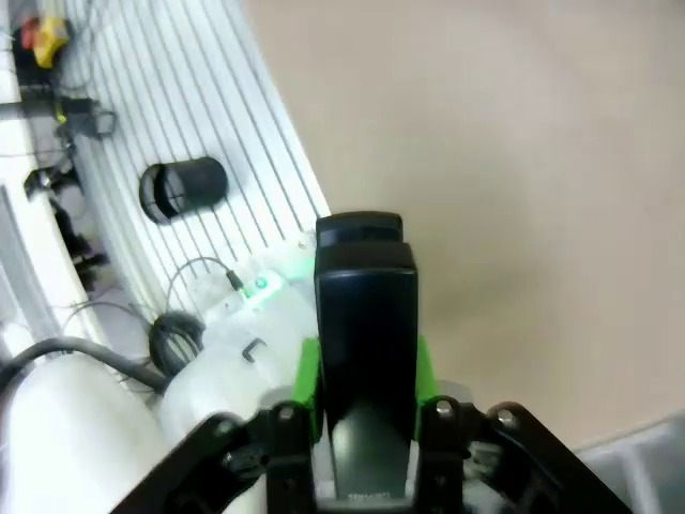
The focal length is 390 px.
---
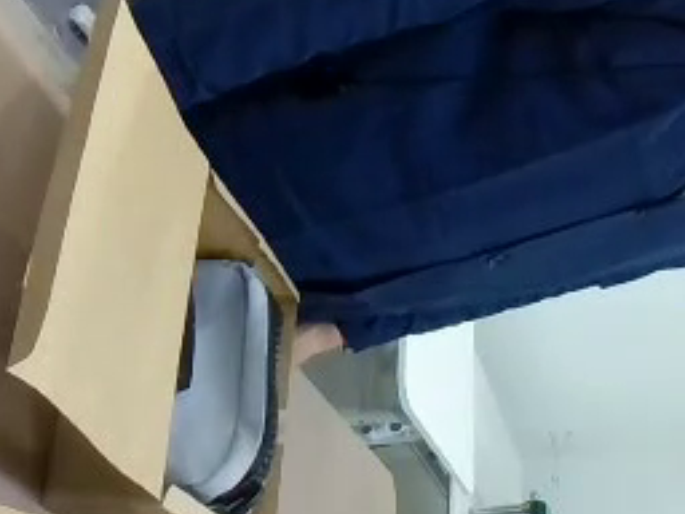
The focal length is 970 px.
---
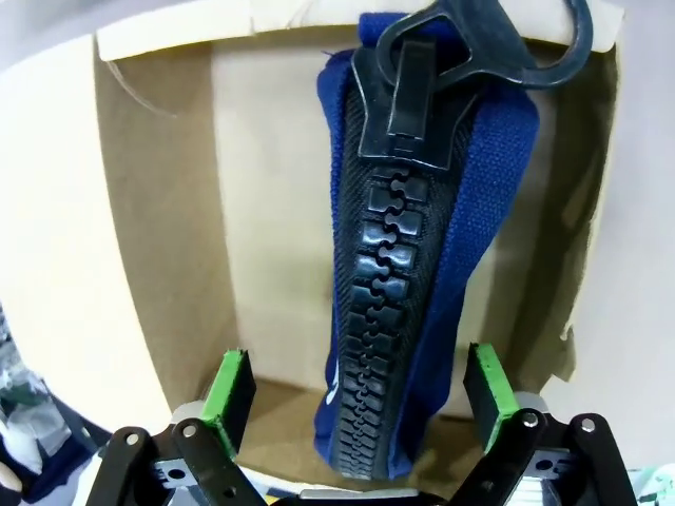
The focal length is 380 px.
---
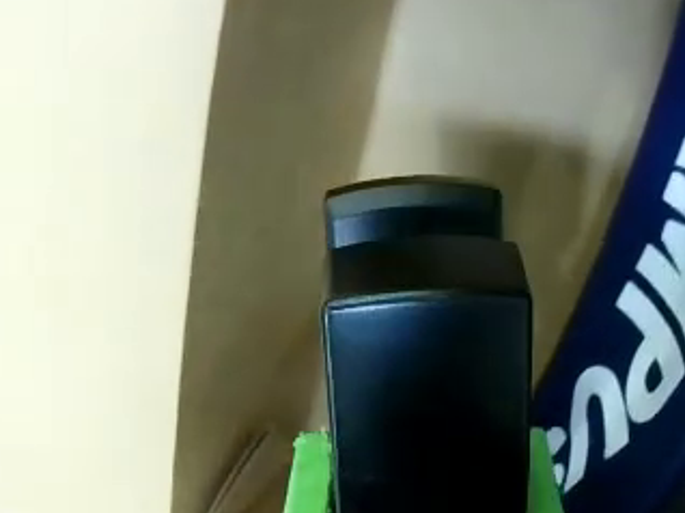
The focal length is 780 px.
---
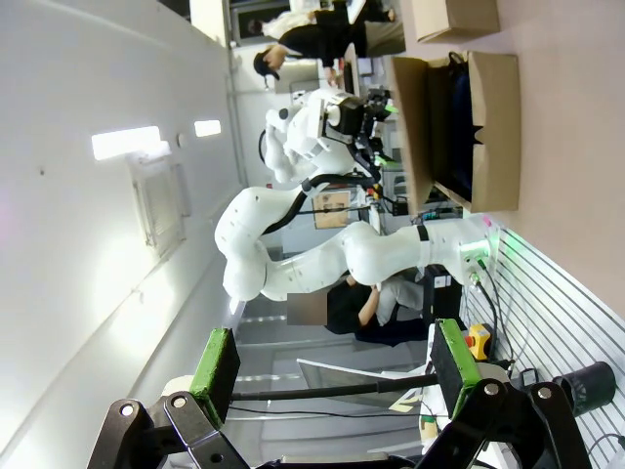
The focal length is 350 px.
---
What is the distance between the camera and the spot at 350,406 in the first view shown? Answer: 0.112 m.
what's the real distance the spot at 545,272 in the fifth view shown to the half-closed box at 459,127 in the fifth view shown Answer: 0.358 m.
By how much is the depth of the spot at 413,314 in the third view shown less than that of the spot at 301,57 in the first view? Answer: 0.203 m.
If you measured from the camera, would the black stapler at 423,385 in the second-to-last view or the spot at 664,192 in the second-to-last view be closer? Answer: The black stapler at 423,385 in the second-to-last view.
